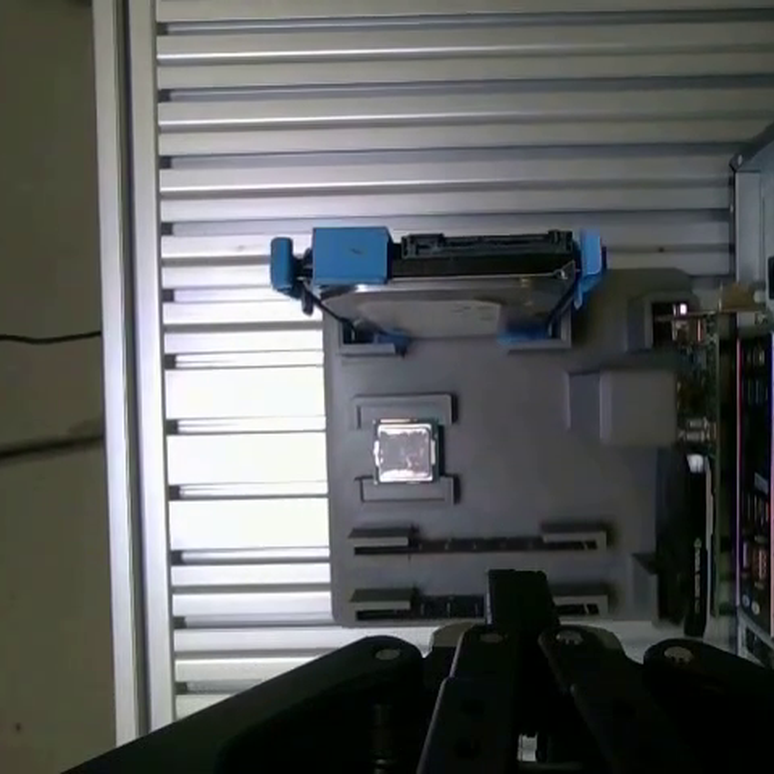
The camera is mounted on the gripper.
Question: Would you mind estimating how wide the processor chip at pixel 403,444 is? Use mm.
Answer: 35mm.

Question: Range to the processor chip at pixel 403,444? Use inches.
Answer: 14.2in.

